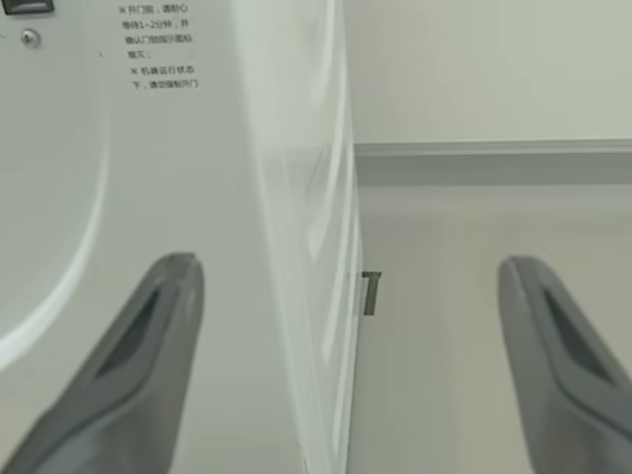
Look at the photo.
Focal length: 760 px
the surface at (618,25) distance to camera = 0.868 m
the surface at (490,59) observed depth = 0.904 m
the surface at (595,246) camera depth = 0.894 m
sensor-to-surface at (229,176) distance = 0.342 m
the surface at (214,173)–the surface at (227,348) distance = 0.102 m
